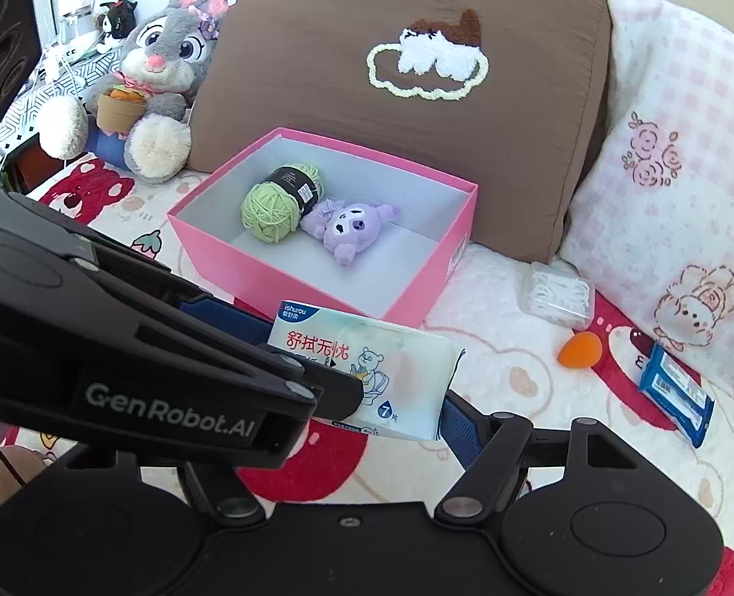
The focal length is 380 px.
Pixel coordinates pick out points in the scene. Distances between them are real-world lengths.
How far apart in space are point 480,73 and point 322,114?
21.4cm

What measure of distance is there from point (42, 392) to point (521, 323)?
1.429 feet

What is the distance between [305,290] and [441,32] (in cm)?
32.7

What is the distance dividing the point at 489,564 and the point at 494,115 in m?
0.412

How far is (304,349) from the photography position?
145 millimetres

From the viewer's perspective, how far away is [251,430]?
0.228 feet

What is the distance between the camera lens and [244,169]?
0.462 meters

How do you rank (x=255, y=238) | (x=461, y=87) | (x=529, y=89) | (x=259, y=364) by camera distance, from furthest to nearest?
1. (x=255, y=238)
2. (x=461, y=87)
3. (x=529, y=89)
4. (x=259, y=364)

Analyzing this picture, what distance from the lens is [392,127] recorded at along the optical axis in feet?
1.390

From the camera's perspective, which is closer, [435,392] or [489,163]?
[435,392]

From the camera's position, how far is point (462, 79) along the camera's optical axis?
1.165 ft

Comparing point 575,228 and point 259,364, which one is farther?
point 575,228

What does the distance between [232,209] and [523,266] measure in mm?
388

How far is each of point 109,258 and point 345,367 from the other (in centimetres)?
9.5

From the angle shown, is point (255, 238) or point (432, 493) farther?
point (255, 238)

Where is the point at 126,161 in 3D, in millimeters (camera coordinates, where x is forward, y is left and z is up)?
(536, 414, 243)

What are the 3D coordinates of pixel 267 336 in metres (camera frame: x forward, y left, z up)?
(0.164, 0.044, -0.017)

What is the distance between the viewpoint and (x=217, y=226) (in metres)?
0.462

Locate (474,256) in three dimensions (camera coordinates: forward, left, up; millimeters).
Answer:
(473, -137, 53)

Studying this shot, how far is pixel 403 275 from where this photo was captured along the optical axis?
17.75 inches

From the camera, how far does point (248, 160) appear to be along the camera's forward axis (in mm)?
459

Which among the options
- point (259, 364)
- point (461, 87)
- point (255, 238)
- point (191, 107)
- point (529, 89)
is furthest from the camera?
point (191, 107)

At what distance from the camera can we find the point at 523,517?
0.049m
